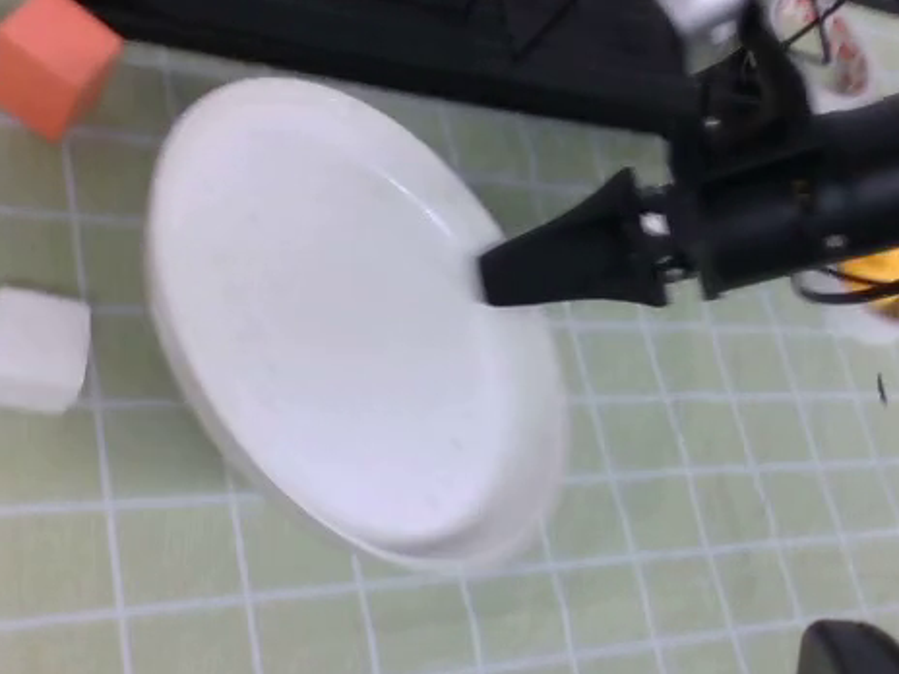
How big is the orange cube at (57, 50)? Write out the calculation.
Physical span: about 5.3 cm
Edges: (10, 111), (87, 12)
Span in the image = sqrt((87 - 10)^2 + (111 - 12)^2) = 125 px
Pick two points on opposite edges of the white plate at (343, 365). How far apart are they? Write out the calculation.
Physical span: about 20.1 cm
Edges: (227, 87), (470, 565)
Span in the image = sqrt((470 - 227)^2 + (565 - 87)^2) = 536 px
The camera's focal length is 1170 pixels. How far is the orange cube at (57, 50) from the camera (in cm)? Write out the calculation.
Distance from the camera = focal length * physical span / span in the image = 1170 * 5.3 / 125 = 49.6 cm
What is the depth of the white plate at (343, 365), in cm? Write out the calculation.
Distance from the camera = focal length * physical span / span in the image = 1170 * 20.1 / 536 = 43.9 cm
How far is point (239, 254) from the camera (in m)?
0.43
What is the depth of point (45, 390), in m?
0.43
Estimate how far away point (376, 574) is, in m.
0.49
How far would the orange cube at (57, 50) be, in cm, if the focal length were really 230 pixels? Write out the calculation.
Distance from the camera = focal length * physical span / span in the image = 230 * 5.3 / 125 = 9.8 cm
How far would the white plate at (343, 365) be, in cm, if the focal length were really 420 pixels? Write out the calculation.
Distance from the camera = focal length * physical span / span in the image = 420 * 20.1 / 536 = 15.8 cm
